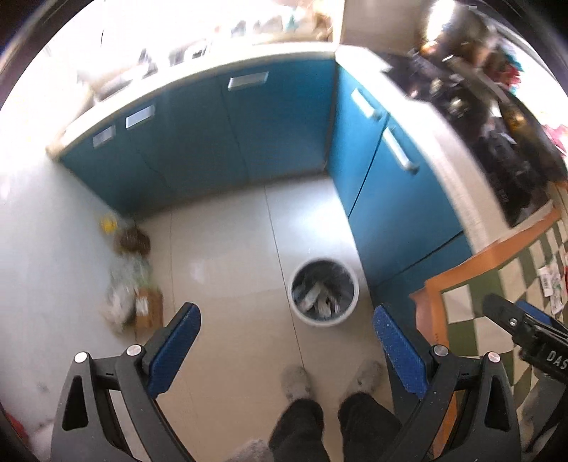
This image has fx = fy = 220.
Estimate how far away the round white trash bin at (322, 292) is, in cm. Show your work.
True span ~ 24.0 cm
Edges: (290, 292), (357, 292)
Span in the image = 357 - 290 = 67 px
Distance from the camera = focal length * true span / span in the image = 220 * 24.0 / 67 = 78.8 cm
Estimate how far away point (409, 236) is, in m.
0.492
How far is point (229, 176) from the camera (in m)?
1.067
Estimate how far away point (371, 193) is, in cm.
66.5
